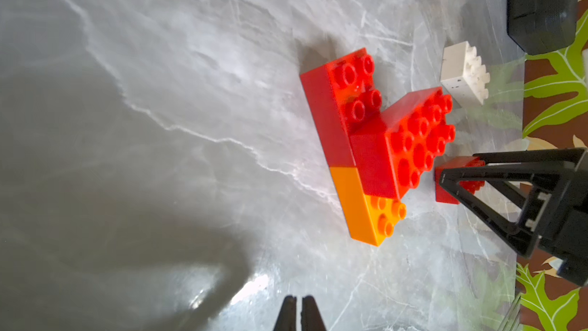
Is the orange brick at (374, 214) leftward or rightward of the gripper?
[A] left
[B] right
B
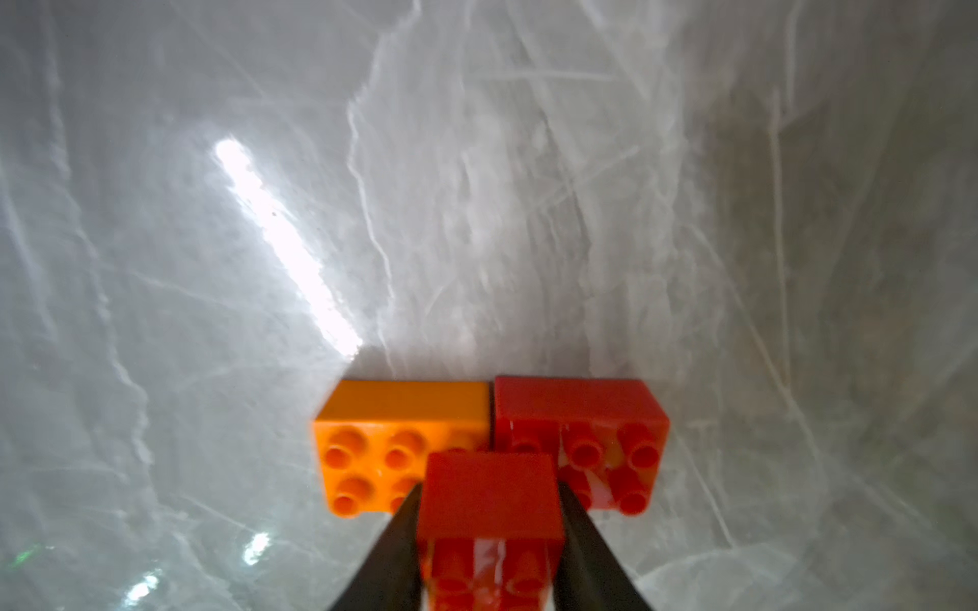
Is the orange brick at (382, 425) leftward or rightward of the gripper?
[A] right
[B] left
B
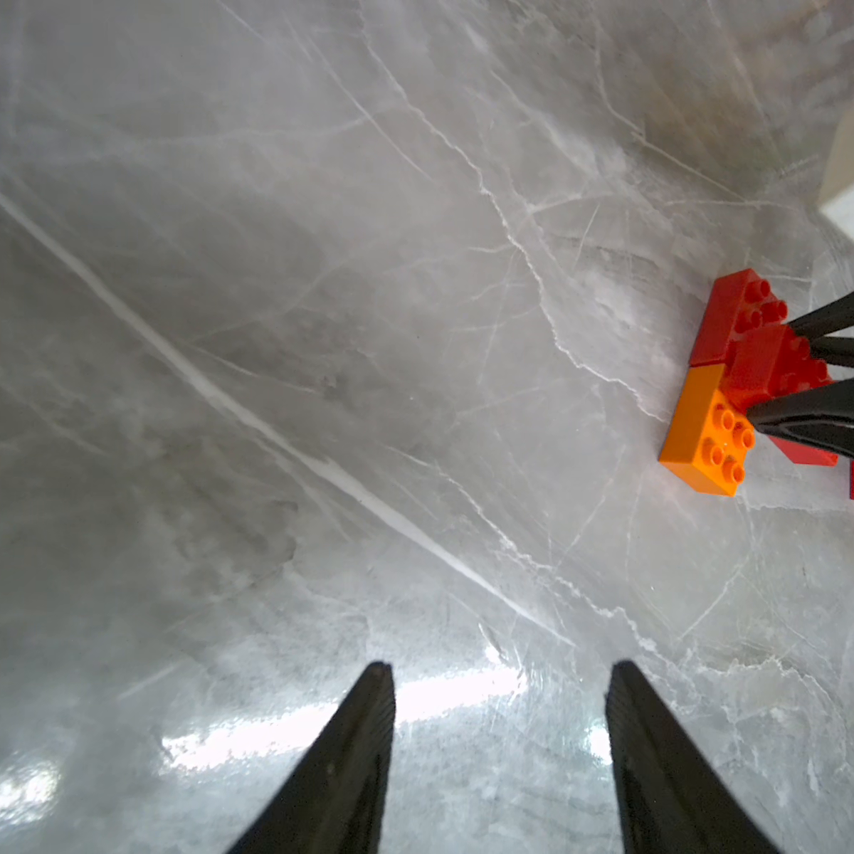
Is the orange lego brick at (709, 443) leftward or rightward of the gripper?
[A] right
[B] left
A
